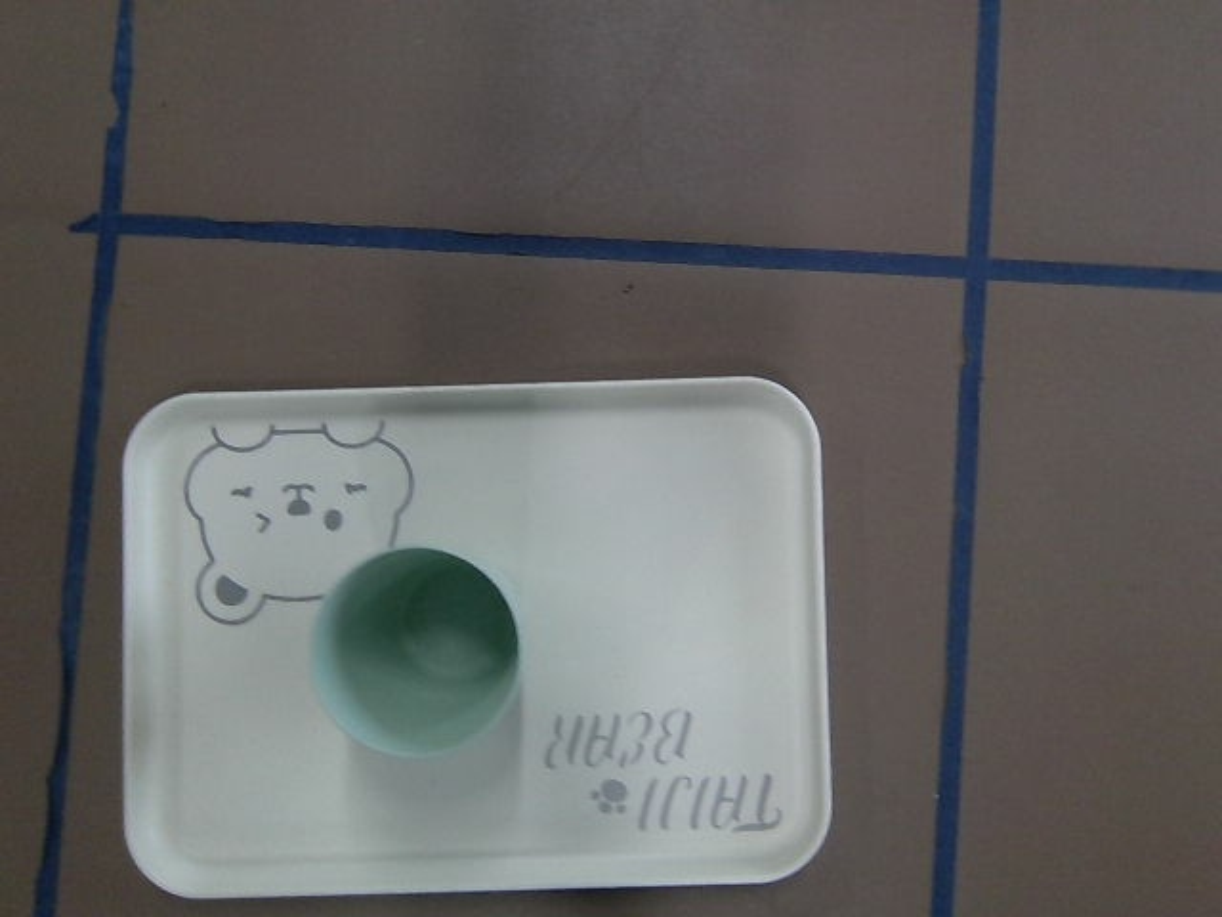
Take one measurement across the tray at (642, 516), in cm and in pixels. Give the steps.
Physical span ≈ 31.1 cm
Edge pixels: (125, 648), (823, 627)
Span in pixels = √((823 − 125)² + (648 − 627)²) = 698 px
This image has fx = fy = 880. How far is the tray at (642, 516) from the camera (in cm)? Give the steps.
Distance = focal length × physical span / span in pixels = 880 × 31.1 / 698 = 39.2 cm
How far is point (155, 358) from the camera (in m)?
0.403
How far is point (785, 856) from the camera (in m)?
0.389
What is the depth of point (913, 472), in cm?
40.2
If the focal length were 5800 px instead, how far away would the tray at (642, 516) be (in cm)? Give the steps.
Distance = focal length × physical span / span in pixels = 5800 × 31.1 / 698 = 258.4 cm
